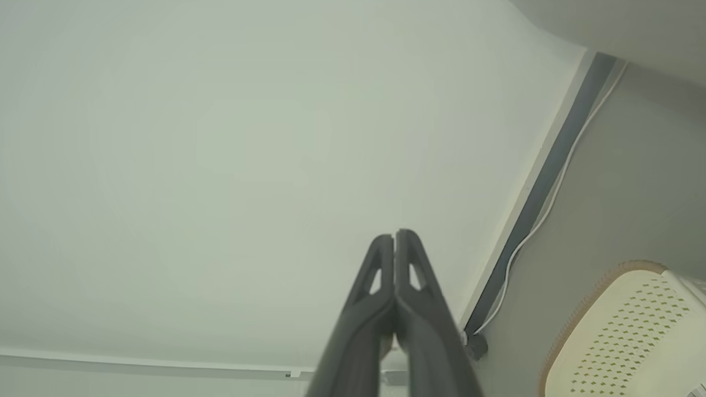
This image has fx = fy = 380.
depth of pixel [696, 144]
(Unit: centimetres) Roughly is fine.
48 centimetres
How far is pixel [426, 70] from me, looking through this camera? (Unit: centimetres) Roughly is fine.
68 centimetres
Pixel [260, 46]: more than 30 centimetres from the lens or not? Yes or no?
yes
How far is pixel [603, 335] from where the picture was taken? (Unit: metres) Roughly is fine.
0.48 metres
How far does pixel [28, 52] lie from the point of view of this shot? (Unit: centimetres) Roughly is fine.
63 centimetres
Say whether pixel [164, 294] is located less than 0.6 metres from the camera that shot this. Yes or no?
no
